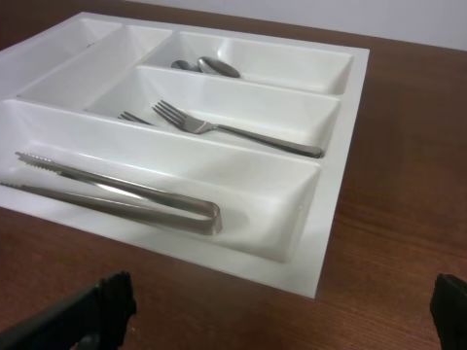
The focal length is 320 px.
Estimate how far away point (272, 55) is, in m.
0.409
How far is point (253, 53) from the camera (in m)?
0.414
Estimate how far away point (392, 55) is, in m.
0.500
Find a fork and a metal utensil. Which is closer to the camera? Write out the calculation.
Fork: at (182, 121), depth: about 35.0 cm
Metal utensil: at (213, 66), depth: about 41.0 cm
Depths: 35.0 < 41.0
Closer to the camera: fork
